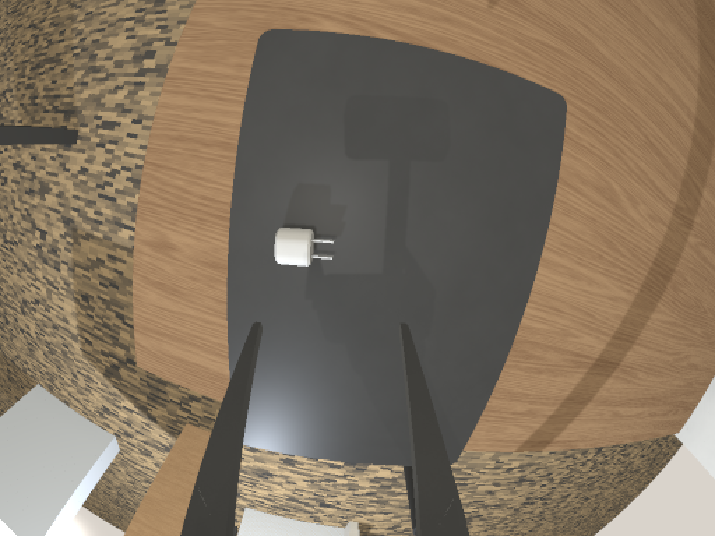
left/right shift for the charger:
Left: 3.1 cm
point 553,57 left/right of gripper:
Right
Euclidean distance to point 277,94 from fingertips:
18.9 cm
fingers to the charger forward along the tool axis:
9.3 cm
